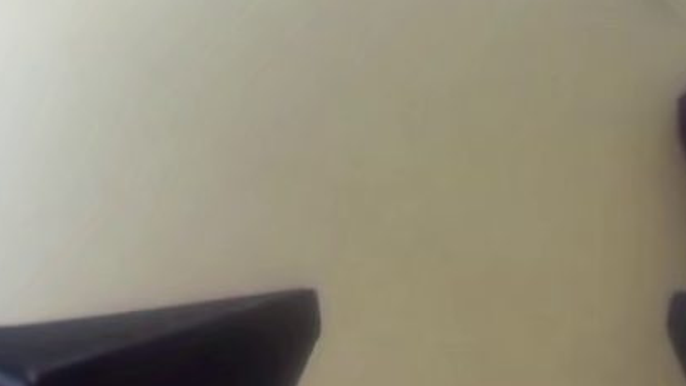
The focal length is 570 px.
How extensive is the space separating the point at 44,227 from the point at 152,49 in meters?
0.148

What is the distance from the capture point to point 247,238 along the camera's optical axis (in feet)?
1.129

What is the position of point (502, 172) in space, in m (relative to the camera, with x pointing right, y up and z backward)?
(0.098, 0.013, -0.344)

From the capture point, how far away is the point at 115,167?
1.211 ft

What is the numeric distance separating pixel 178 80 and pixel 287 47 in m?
0.080

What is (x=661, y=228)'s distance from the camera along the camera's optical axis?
31.9 centimetres

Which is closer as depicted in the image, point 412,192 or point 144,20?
point 412,192

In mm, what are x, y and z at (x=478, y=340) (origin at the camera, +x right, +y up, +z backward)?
(74, -84, -311)

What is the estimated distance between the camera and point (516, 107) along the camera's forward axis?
1.174ft

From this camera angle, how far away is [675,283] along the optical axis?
0.307 meters

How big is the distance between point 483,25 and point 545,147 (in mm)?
101

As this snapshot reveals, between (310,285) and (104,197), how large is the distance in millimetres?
154

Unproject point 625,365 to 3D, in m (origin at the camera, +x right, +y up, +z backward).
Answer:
(0.159, -0.104, -0.295)

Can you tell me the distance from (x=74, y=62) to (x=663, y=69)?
0.445 m

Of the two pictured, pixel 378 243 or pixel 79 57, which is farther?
pixel 79 57

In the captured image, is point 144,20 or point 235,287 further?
point 144,20

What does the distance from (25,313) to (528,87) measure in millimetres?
376

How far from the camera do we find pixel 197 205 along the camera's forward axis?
1.163 feet

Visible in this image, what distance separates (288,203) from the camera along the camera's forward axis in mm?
349

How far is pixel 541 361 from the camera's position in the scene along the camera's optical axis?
0.991 feet

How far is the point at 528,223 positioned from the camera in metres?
0.330
